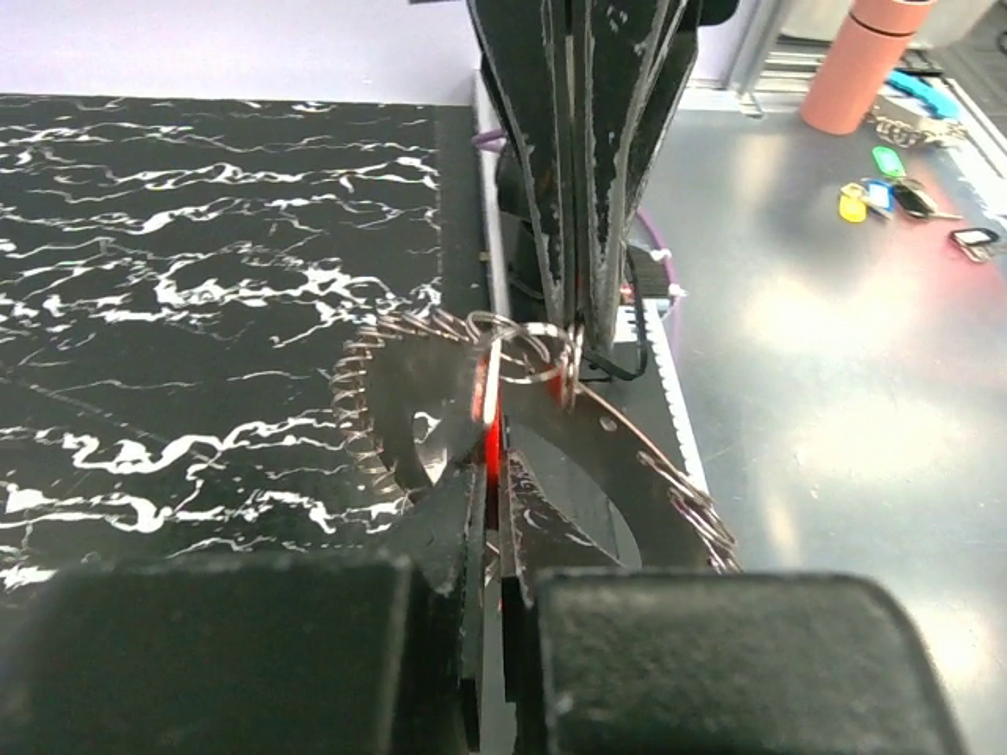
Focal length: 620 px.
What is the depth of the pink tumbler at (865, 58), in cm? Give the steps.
True size ≈ 6.2 cm
Opposite edges: (836, 40), (889, 73)
Size in the image = √((889 − 836)² + (73 − 40)²) = 62 px
Depth = focal length × true size / size in the image = 620 × 6.2 / 62 = 62.0 cm
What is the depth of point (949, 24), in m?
0.75
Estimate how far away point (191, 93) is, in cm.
60.4
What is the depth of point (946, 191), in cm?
61.7
